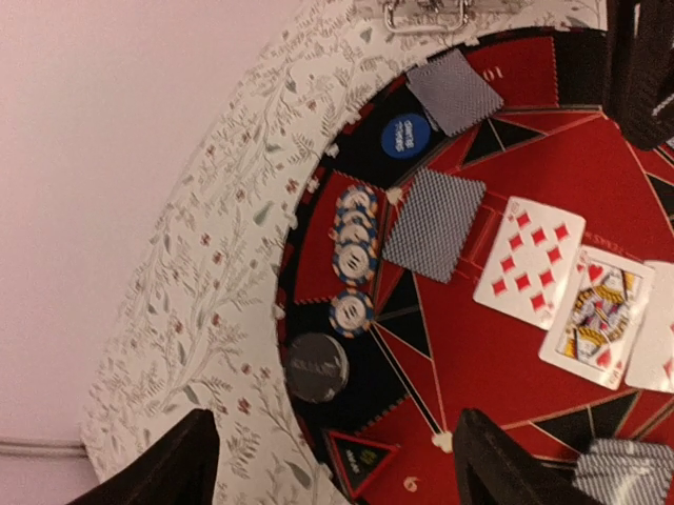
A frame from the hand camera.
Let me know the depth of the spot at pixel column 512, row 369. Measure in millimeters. 217 millimeters.
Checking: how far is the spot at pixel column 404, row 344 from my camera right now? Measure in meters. 0.265 meters.
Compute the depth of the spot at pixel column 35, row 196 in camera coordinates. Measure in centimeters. 36.3 centimeters.
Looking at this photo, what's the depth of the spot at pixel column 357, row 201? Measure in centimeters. 31.7 centimeters.
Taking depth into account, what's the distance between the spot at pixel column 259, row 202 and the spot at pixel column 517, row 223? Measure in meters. 0.273 meters.
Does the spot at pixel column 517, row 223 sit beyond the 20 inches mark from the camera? No.
